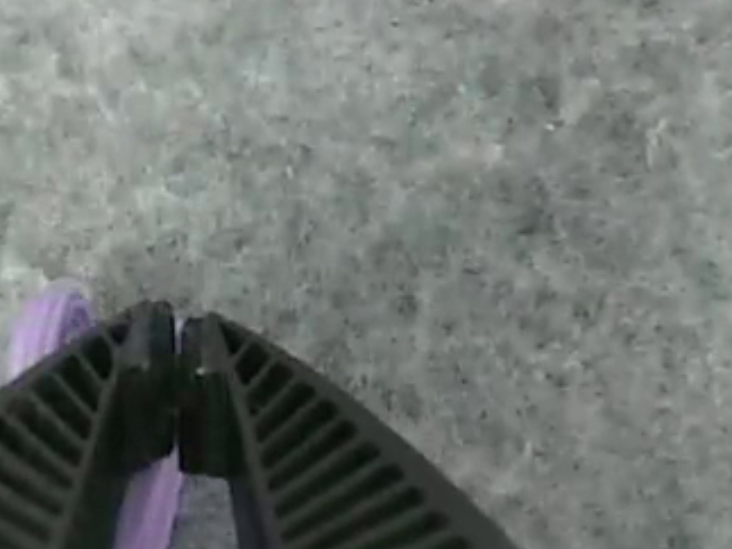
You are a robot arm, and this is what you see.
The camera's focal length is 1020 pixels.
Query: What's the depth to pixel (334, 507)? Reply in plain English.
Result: The range from the camera to pixel (334, 507) is 9.7 cm.
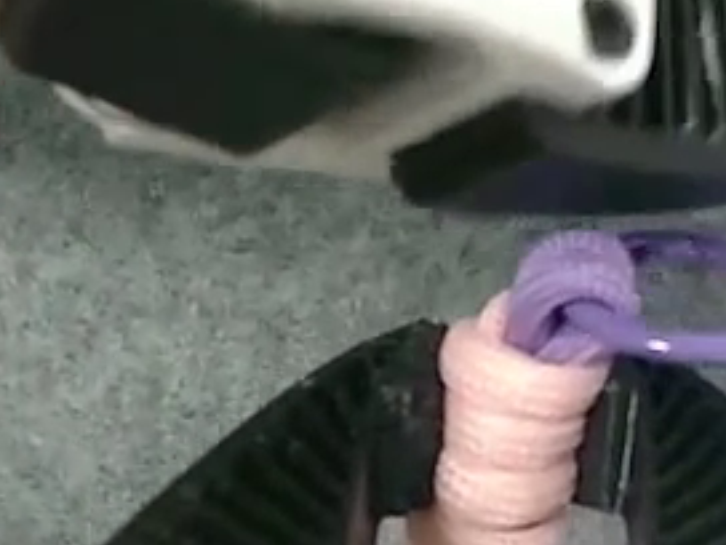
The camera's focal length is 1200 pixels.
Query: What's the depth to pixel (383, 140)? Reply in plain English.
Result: The range from the camera to pixel (383, 140) is 9.7 cm.
